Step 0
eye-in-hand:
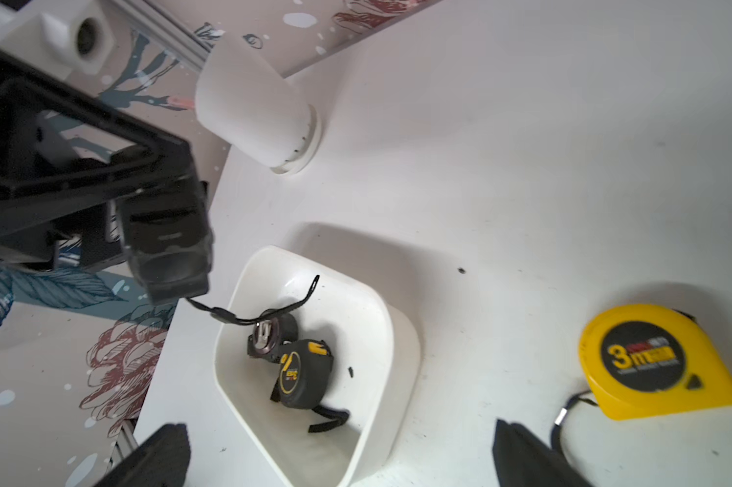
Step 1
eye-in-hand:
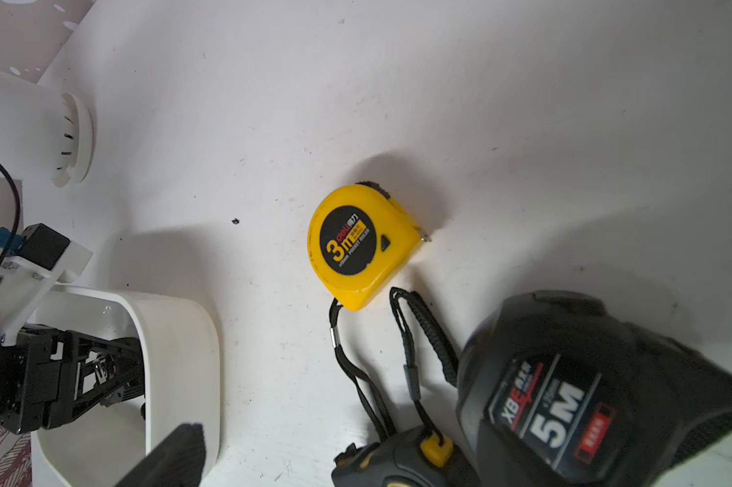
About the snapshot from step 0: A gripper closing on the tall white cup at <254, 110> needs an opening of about 10.8 centimetres.
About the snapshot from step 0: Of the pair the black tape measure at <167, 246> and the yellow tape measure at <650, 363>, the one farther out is the yellow tape measure.
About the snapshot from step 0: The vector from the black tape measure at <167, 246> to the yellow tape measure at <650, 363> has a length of 24.9 centimetres.
